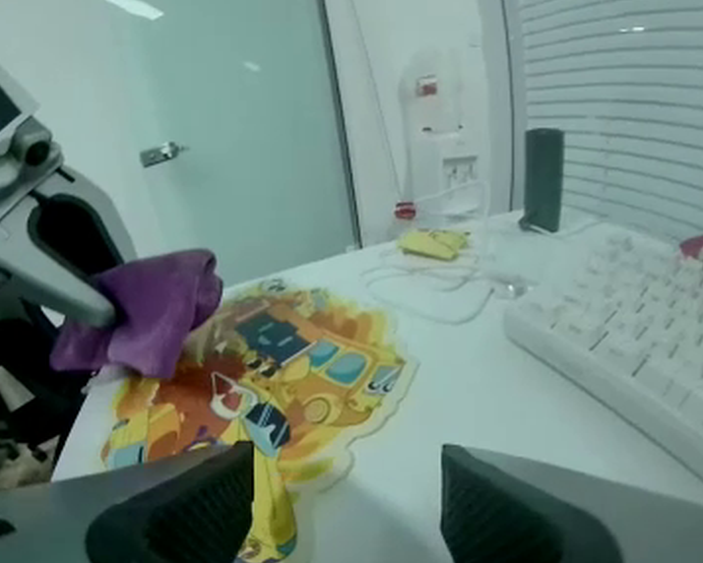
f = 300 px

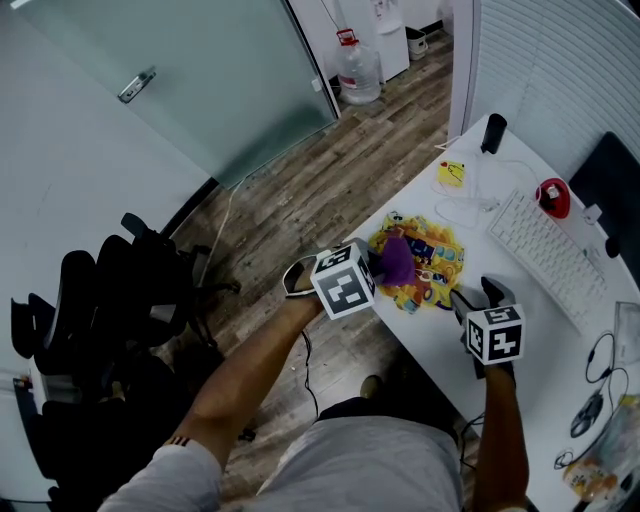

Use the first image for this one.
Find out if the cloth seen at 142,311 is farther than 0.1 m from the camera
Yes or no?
yes
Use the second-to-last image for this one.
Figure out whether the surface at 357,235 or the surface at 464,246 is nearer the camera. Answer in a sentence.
In the comparison between the surface at 464,246 and the surface at 357,235, the closer to the camera is the surface at 464,246.
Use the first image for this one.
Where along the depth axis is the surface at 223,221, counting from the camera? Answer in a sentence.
From where the picture was taken, the surface at 223,221 is about 1.32 m away.
